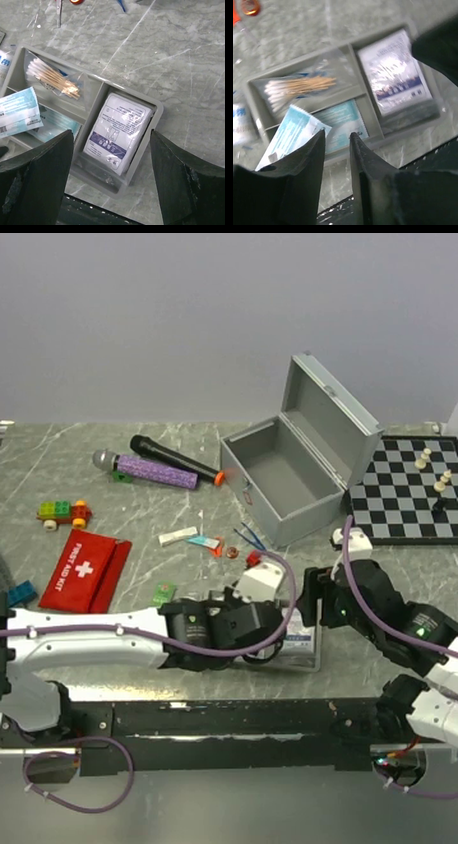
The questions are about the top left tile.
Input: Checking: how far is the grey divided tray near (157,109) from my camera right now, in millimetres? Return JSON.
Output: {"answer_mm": 232}
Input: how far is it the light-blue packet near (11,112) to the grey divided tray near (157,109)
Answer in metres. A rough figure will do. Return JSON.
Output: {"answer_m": 0.22}
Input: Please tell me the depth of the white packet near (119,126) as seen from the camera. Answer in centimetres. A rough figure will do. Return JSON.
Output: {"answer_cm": 25}
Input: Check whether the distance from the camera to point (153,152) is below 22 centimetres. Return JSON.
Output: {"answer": true}
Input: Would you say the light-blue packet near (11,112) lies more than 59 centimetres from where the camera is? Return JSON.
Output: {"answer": false}
